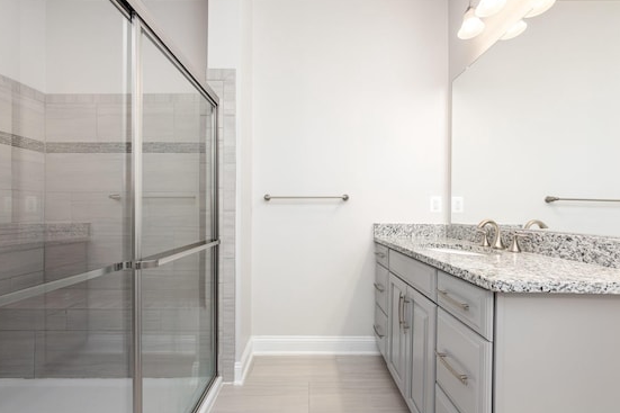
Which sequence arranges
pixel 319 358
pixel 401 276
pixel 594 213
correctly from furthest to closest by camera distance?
pixel 319 358, pixel 401 276, pixel 594 213

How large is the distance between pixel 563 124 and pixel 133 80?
1556mm

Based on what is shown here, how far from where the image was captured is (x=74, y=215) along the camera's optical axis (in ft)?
2.48

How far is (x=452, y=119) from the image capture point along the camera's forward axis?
217cm

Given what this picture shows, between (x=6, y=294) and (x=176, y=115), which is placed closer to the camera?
(x=6, y=294)

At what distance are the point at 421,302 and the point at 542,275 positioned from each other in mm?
510

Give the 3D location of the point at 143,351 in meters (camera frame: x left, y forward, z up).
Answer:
(0.55, 1.02, -0.48)

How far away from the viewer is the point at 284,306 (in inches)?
87.2

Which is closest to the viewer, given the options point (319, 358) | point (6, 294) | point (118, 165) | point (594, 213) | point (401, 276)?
point (6, 294)

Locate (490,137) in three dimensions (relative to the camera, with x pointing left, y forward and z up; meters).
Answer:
(-0.99, 1.76, 0.37)

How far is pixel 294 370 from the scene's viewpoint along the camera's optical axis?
1.95 metres

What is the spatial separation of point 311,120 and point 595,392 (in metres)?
1.94

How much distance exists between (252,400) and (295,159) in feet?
4.88

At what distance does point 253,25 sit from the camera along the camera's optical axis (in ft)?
7.38

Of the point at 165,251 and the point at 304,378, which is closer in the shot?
the point at 165,251

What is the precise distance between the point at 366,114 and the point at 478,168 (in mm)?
823

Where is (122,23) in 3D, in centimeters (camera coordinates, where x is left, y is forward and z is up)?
(56, 95, 54)

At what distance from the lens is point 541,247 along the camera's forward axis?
53.5 inches

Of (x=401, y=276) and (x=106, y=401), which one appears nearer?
(x=106, y=401)

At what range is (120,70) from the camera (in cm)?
94

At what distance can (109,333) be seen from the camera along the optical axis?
0.88 meters

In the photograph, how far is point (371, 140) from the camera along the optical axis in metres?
2.25

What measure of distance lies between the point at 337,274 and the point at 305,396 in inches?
31.8
